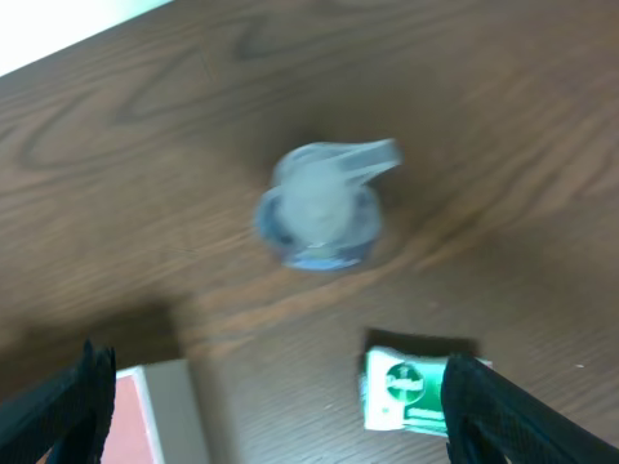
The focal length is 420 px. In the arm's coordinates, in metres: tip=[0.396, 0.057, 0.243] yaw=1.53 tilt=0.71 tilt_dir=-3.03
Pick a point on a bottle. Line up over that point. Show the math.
Bottle: pixel (316, 214)
Spot straight below the gripper: (319, 357)
Error right in the image ≈ 0.005 m
Error up in the image ≈ 0.075 m
Image right, in the arm's axes = (cos(yaw), sin(yaw)) = (cos(1.53), sin(1.53)) = (0.041, 0.999)
Image up, in the arm's axes = (-sin(yaw), cos(yaw)) = (-0.999, 0.041)
Move = error right * image right + error up * image up = 0.005 * (0.041, 0.999) + 0.075 * (-0.999, 0.041) = (-0.075, 0.008) m
Target = tip + move = (0.396, 0.057) + (-0.075, 0.008) = (0.321, 0.065) m
Length of the move = sqrt((-0.075)^2 + 0.008^2) = 0.075 m
Lined up before the move (within 0.02 m)? 0.075 >= 0.02, so no
